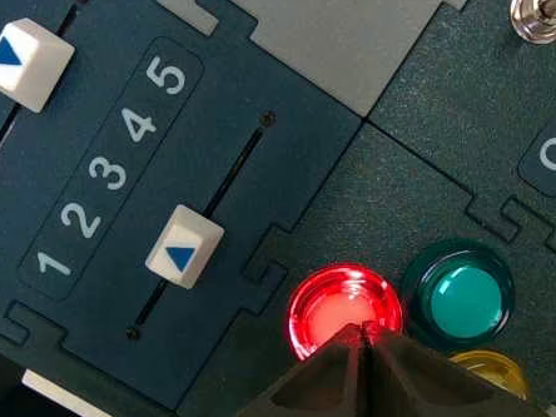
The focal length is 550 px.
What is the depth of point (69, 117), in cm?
14.2
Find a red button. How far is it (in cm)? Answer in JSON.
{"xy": [343, 297], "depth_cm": 15.0}
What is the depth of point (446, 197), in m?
0.152
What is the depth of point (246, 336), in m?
0.155
